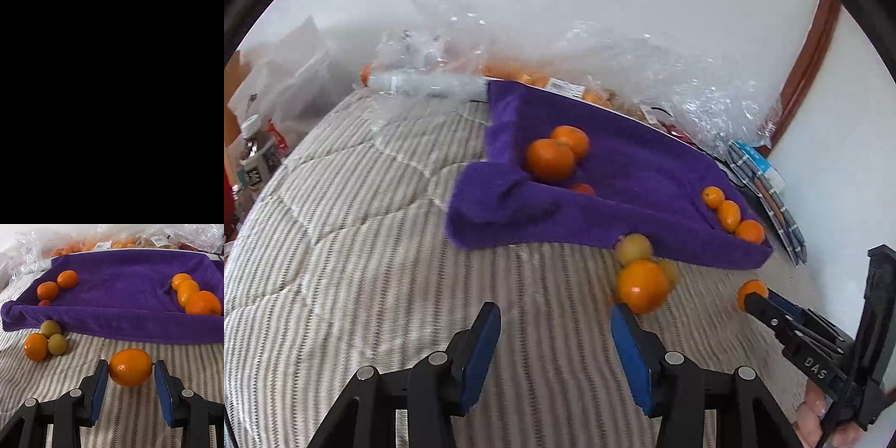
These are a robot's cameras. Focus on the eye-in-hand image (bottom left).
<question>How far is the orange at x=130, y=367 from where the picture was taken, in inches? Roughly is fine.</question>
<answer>4 in</answer>
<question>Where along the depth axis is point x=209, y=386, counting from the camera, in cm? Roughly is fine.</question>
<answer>12 cm</answer>
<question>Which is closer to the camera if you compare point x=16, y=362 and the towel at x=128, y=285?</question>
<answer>point x=16, y=362</answer>
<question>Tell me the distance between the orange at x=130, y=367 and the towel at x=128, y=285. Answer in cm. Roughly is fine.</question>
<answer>17 cm</answer>
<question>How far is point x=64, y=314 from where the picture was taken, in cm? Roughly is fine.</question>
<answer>18 cm</answer>
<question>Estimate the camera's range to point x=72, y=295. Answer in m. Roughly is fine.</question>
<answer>0.26 m</answer>
